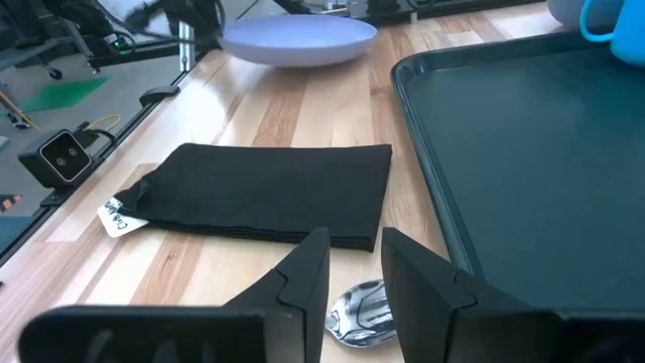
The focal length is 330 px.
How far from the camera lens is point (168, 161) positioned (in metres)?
0.340

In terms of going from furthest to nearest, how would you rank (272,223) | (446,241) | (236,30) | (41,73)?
(41,73) → (236,30) → (272,223) → (446,241)

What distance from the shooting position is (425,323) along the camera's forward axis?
0.230ft

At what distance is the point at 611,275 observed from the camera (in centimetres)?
18.9

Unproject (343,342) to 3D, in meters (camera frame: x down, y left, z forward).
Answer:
(0.089, -0.011, 0.183)

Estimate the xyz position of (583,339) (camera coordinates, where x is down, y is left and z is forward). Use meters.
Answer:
(0.017, -0.029, 0.036)

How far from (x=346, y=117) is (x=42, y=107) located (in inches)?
97.18

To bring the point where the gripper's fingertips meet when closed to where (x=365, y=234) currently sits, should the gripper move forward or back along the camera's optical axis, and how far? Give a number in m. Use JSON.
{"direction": "forward", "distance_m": 0.125}

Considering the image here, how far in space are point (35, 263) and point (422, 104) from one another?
39.9cm

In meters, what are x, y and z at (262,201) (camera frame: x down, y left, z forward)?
(0.015, 0.052, 0.280)

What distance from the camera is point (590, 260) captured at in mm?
198

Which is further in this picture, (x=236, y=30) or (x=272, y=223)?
(x=236, y=30)

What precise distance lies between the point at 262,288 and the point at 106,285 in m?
0.238

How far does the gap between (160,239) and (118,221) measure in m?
0.042

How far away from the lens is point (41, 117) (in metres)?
1.915

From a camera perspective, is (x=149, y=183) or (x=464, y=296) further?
(x=149, y=183)

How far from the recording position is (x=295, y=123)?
1.270ft

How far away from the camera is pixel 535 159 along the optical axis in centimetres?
27.5

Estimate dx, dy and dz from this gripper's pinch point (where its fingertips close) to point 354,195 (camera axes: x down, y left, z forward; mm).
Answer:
(-9, -15, 159)

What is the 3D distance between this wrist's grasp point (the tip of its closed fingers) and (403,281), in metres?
0.029

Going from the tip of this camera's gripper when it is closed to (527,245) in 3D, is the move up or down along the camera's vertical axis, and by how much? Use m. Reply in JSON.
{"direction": "down", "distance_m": 0.022}

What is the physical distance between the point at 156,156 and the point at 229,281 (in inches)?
8.59

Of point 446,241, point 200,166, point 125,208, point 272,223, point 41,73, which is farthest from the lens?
point 41,73

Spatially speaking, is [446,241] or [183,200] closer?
[446,241]

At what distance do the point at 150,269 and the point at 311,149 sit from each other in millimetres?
177

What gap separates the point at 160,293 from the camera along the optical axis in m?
0.229

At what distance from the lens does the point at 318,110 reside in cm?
40.3
